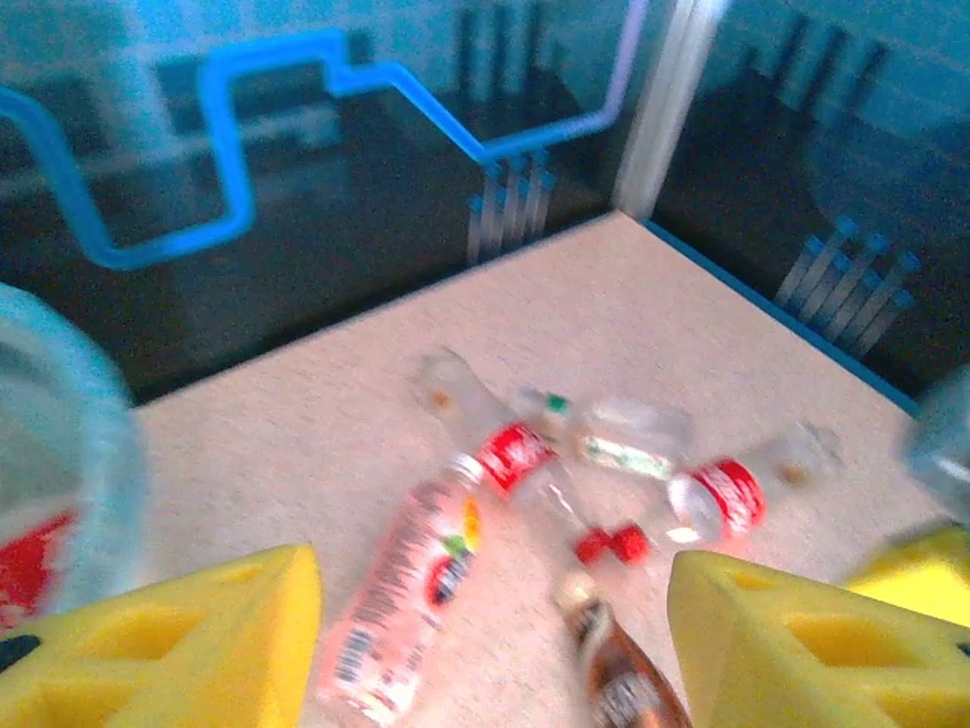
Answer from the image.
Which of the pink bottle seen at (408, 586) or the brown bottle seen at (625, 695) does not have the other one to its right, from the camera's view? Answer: the brown bottle
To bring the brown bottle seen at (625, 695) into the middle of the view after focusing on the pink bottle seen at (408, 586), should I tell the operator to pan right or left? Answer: right
